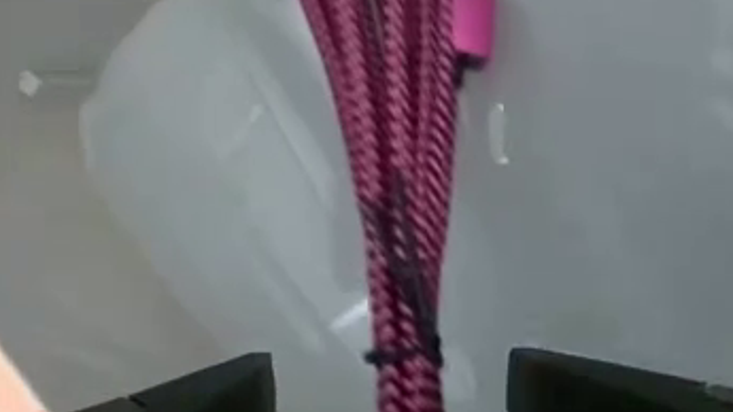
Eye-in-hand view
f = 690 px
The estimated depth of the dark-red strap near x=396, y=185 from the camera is 104 mm.
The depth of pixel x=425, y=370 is 97 mm.
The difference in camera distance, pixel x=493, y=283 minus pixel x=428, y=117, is 38 mm.
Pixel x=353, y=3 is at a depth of 113 mm.
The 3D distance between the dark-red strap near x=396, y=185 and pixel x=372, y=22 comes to 28 mm.
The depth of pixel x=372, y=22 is 113 mm.
